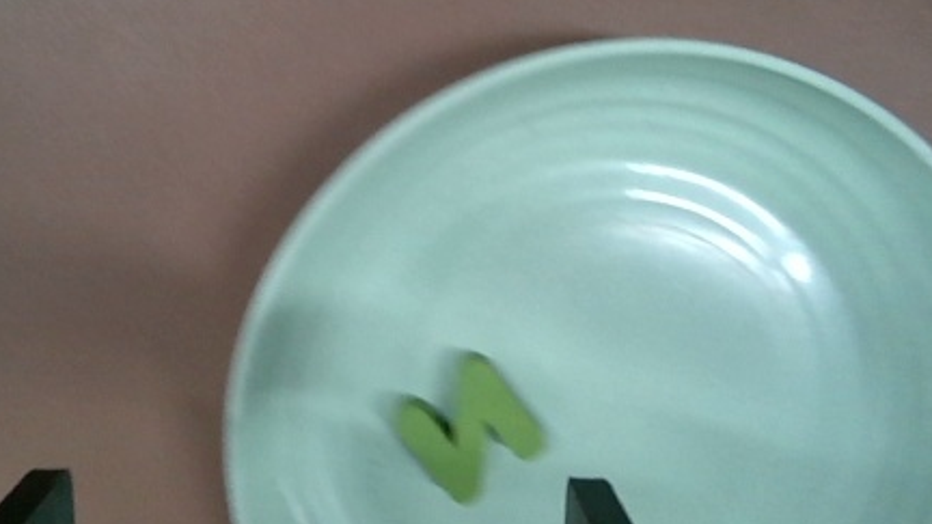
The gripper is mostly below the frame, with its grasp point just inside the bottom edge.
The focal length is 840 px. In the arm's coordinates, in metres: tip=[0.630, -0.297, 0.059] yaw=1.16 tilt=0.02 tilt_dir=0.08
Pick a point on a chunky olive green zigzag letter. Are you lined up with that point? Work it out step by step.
Chunky olive green zigzag letter: pixel (473, 425)
Going straight down, the gripper lands at: (332, 419)
Offset right in the picture ≈ 0.037 m
Offset up in the picture ≈ -0.002 m
Picture right, in the arm's axes = (cos(yaw), sin(yaw)) = (cos(1.16), sin(1.16)) = (0.399, 0.917)
Picture up, in the arm's axes = (-sin(yaw), cos(yaw)) = (-0.917, 0.399)
Move = offset right × picture right + offset up × picture up = 0.037 × (0.399, 0.917) + (-0.002) × (-0.917, 0.399) = (0.017, 0.033) m
New position = tip + move = (0.630, -0.297) + (0.017, 0.033) = (0.647, -0.264) m
Distance to move = √(0.017² + 0.033²) = 0.037 m
Lined up (within 0.02 m)? 0.037 ≥ 0.02, so no
